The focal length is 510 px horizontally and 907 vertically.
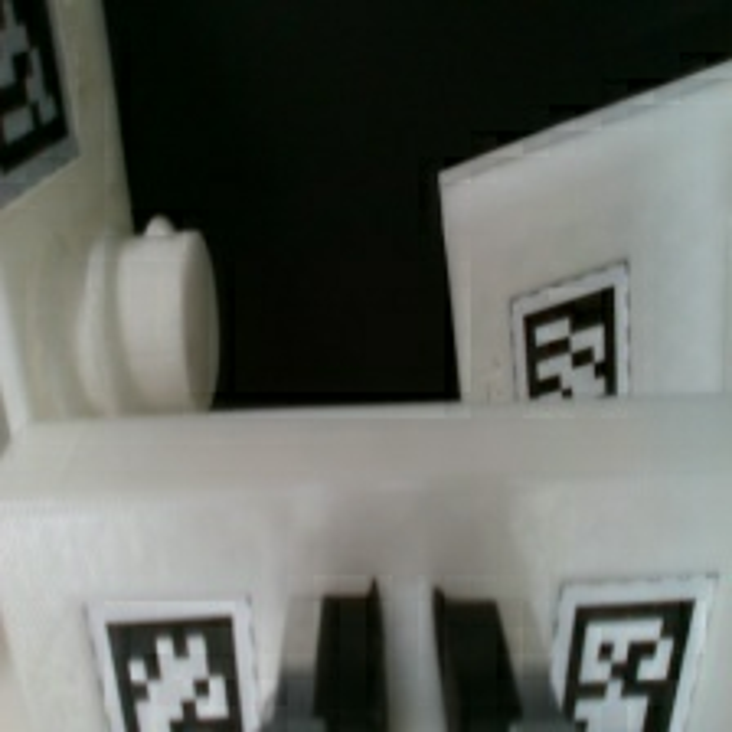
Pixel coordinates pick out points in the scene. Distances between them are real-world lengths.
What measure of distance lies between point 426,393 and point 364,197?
3.4 cm

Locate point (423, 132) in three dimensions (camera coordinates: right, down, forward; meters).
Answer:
(0.012, -0.030, 0.120)

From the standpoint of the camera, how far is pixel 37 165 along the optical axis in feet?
0.29

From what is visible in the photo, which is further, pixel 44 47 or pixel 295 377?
pixel 295 377

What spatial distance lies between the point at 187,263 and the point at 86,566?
3.5 cm

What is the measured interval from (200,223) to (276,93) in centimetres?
2.6

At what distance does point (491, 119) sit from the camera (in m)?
0.12

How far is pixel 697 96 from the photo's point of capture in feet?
0.35

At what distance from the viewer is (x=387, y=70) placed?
117 mm

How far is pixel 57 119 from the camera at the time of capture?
0.09 metres

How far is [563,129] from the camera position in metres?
0.11

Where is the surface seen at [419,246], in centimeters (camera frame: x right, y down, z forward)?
(1.2, -1.6, 12.6)

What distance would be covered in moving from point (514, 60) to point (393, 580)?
7.6 cm

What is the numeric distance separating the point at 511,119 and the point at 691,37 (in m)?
0.04

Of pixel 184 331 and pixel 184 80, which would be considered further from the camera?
pixel 184 80

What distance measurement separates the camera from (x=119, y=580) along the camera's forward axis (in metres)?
0.07

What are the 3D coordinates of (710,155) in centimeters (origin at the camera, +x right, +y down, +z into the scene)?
(7.1, -2.4, 10.8)

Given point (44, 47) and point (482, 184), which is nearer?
point (44, 47)

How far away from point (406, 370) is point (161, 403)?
62 millimetres

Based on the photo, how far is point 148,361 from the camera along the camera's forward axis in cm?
9.2

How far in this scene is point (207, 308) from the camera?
10.1 cm
